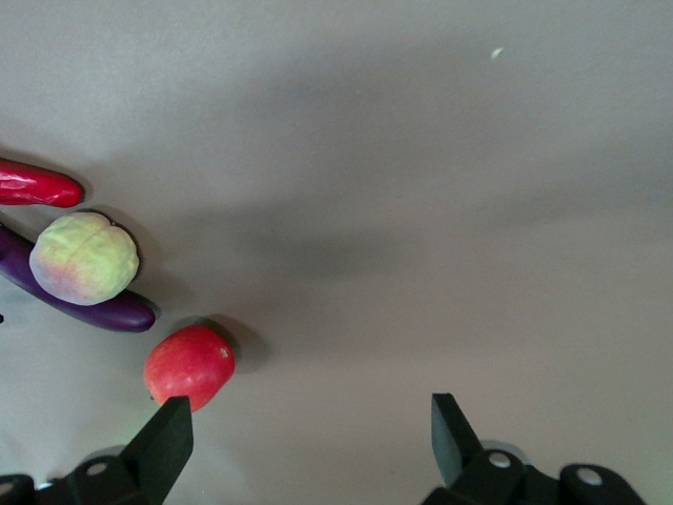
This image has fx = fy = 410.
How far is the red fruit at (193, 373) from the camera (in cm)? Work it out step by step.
True span ≈ 6.7 cm
Edges: (162, 342), (214, 394)
Span in pixels = √((214 - 162)² + (394 - 342)²) = 74 px
Distance = focal length × true span / span in pixels = 410 × 6.7 / 74 = 37.1 cm
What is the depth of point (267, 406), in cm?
44.3
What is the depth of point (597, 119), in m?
0.220
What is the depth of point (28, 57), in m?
0.291
